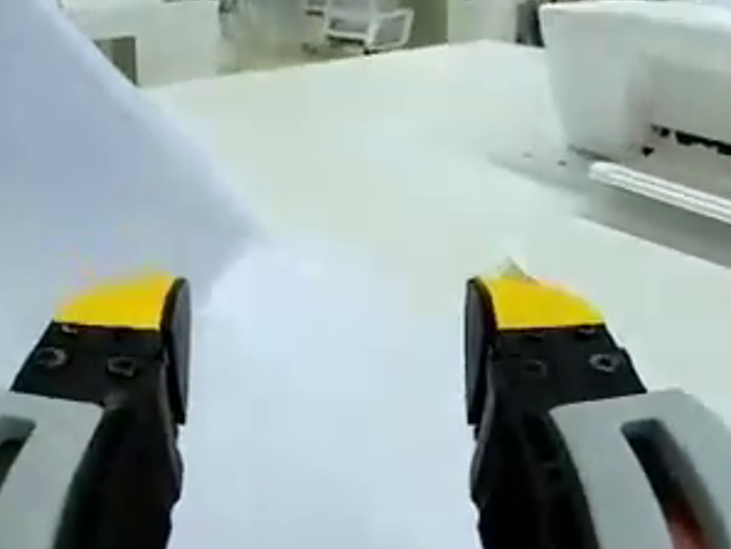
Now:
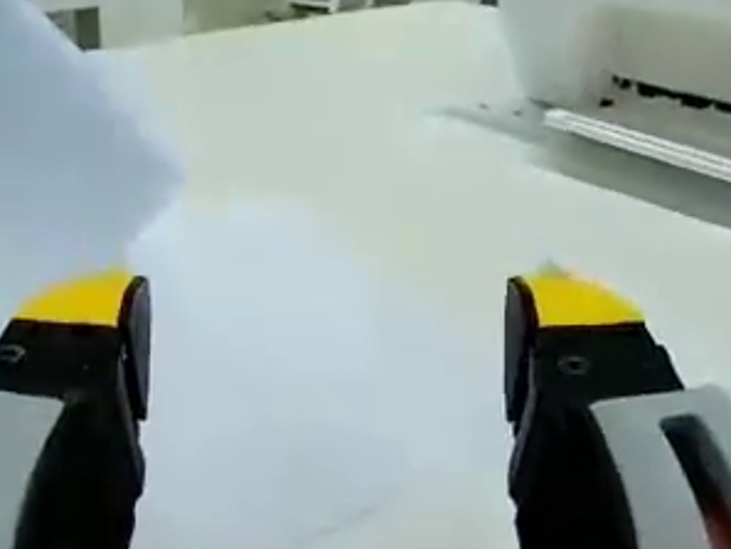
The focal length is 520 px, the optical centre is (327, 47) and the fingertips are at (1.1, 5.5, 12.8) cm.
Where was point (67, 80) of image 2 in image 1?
[119, 118]
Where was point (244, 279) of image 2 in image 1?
[296, 321]
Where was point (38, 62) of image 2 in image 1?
[90, 100]
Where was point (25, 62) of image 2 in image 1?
[77, 100]
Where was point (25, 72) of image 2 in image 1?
[77, 110]
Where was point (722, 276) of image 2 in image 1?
out of view
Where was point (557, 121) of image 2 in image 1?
[601, 174]
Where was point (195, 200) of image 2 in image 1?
[243, 238]
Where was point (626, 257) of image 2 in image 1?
[659, 308]
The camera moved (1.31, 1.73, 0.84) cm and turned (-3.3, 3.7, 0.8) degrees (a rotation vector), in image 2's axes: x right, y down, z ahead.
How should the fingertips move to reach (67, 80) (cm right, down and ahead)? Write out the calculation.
Same point in image 1: (119, 118)
Lens distortion: too large to triangulate
Depth ≈ 23.6 cm
Right of the camera ≈ -12.9 cm
Down from the camera ≈ 1.6 cm
From the fingertips = (right, down, depth) − fingertips = (-12.9, 1.6, 23.6) − (1.1, 5.5, 12.8) = (-14.0, -3.9, 10.8) cm
Between the fingers? no
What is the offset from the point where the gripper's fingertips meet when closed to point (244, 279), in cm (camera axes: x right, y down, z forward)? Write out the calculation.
Same point in image 1: (296, 321)
Lens distortion: too large to triangulate
Depth ≈ 23.1 cm
Right of the camera ≈ -4.0 cm
Down from the camera ≈ 11.2 cm
From the fingertips = (right, down, depth) − fingertips = (-4.0, 11.2, 23.1) − (1.1, 5.5, 12.8) = (-5.1, 5.7, 10.3) cm
Between the fingers? no
